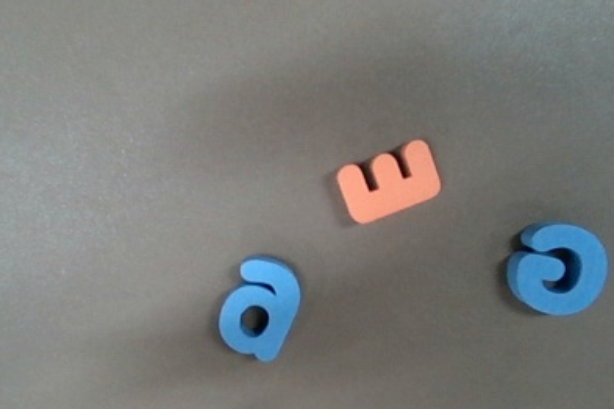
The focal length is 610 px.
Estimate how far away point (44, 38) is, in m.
0.199
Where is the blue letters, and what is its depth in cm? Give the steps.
Location: (260, 306)
Edges: (240, 351), (281, 262)
Apparent size = √((281 − 240)² + (351 − 262)²) = 98 px
Actual size ≈ 3.4 cm
Distance from the camera = focal length × actual size / apparent size = 610 × 3.4 / 98 = 21.2 cm
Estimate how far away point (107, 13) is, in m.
0.199
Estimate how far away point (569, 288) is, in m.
0.210
